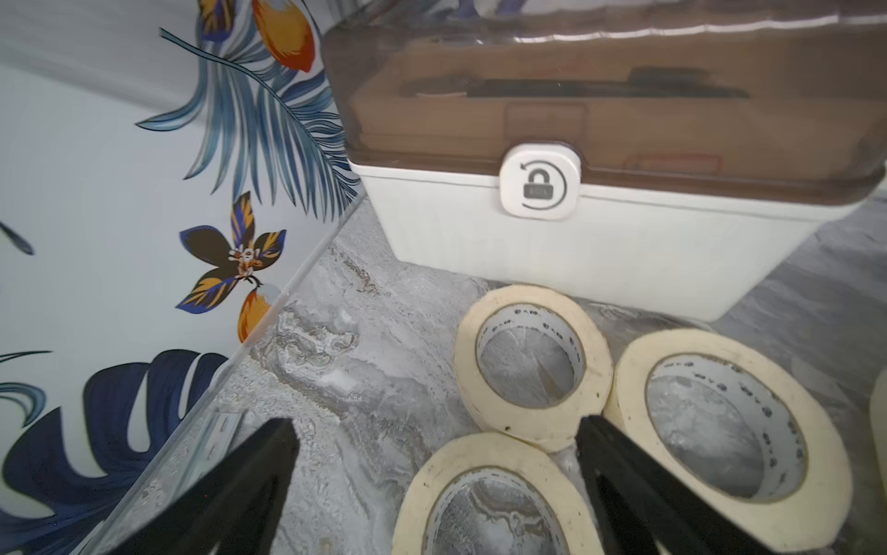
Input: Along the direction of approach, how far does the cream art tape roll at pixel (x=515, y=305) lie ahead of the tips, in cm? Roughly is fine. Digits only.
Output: 16
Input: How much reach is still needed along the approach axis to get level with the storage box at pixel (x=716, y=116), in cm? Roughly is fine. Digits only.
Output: 11
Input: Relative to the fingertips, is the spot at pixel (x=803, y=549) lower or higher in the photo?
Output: lower
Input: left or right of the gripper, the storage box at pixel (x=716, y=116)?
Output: right
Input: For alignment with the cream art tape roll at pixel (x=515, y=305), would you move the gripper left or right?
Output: right
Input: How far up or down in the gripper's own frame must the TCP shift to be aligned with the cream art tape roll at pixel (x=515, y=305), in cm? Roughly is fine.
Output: 6 down
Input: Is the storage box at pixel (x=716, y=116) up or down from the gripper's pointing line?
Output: up
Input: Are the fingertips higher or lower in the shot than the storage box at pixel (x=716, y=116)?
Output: lower
